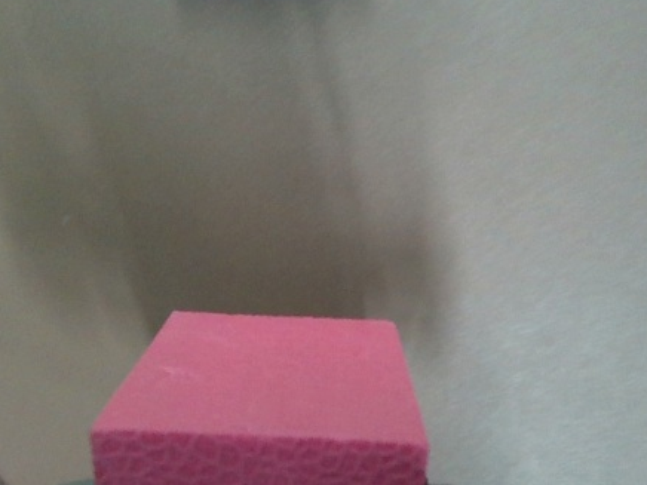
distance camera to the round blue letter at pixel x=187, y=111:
not visible
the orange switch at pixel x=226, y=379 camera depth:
not in the image
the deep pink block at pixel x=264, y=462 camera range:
10.3 cm
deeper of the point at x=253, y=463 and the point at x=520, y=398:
the point at x=520, y=398
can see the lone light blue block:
N
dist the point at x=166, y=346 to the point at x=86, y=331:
8.1 cm
